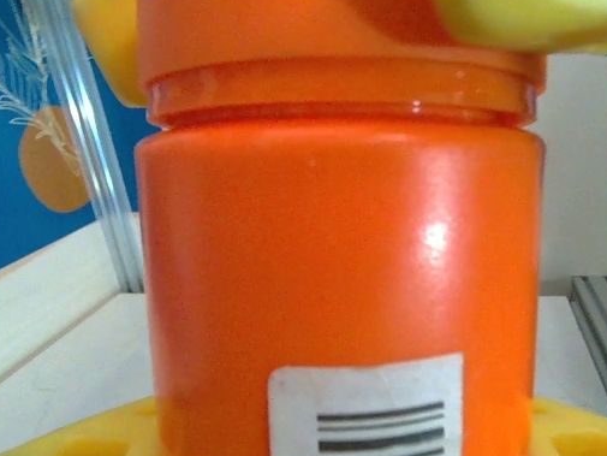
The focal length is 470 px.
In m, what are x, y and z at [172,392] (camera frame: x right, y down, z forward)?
(-0.017, 0.021, 0.062)

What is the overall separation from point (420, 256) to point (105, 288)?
853mm

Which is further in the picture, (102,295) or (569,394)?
(102,295)

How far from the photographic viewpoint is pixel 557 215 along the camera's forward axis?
24.52 inches

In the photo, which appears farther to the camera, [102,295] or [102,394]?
[102,295]

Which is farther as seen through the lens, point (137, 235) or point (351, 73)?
point (137, 235)

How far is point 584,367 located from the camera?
46.7 cm

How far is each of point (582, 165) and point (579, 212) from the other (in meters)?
0.065

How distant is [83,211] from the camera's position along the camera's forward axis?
0.791 m

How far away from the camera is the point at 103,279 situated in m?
0.825

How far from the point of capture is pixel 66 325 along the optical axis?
0.743m

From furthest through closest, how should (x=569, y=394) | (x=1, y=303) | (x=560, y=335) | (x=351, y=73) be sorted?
(x=1, y=303) → (x=560, y=335) → (x=569, y=394) → (x=351, y=73)

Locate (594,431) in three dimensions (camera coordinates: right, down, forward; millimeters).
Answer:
(45, 32, 69)

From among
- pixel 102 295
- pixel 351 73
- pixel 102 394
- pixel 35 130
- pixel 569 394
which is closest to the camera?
pixel 351 73

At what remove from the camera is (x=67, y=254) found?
0.755 meters

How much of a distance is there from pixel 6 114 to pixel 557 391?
0.757m

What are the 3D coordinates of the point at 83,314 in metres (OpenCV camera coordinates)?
(-0.350, 0.138, 0.775)

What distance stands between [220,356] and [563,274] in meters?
0.705

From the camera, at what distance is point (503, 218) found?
55 mm

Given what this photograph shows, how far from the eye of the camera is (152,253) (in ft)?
0.203

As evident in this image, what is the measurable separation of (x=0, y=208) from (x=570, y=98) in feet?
2.471

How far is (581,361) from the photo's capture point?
475 mm
